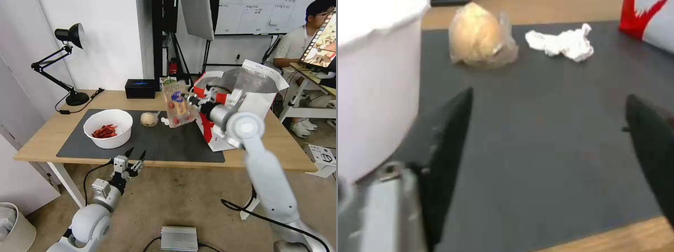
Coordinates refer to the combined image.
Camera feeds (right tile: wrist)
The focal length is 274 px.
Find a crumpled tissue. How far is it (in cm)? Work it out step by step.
Position in the image: (561, 43)
Opposite edges: (532, 49), (590, 41)
Size in pixels = √((590 - 532)² + (49 - 41)²) = 59 px
True size ≈ 9.1 cm
Distance from the camera = focal length · true size / size in pixels = 274 · 9.1 / 59 = 42.3 cm
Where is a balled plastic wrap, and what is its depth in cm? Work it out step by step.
Position in the image: (479, 39)
Opposite edges: (448, 31), (513, 38)
Size in pixels = √((513 - 448)² + (38 - 31)²) = 65 px
True size ≈ 9.5 cm
Distance from the camera = focal length · true size / size in pixels = 274 · 9.5 / 65 = 40.0 cm
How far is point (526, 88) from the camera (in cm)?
34.2
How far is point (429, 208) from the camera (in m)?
0.086
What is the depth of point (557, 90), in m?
0.343
